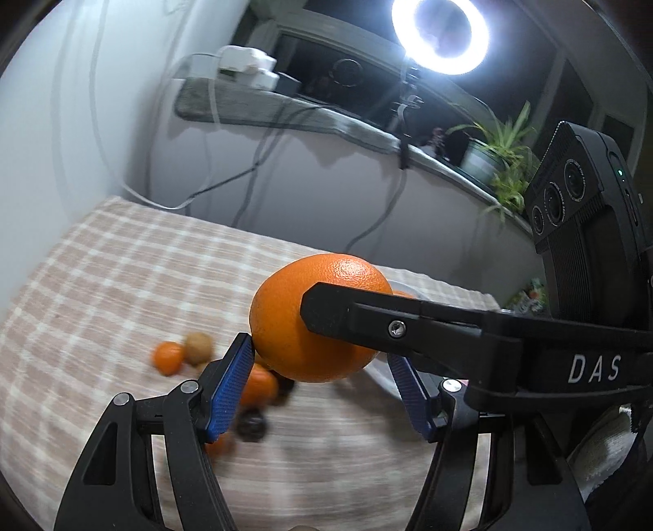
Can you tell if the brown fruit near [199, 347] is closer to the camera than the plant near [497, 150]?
yes
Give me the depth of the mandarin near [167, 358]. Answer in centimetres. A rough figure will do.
~16 centimetres
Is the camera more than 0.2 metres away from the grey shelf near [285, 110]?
yes
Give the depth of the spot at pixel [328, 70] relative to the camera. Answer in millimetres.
~948 millimetres
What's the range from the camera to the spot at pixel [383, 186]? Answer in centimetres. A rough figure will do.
~48 centimetres
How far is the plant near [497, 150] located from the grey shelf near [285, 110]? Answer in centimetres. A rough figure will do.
~52 centimetres
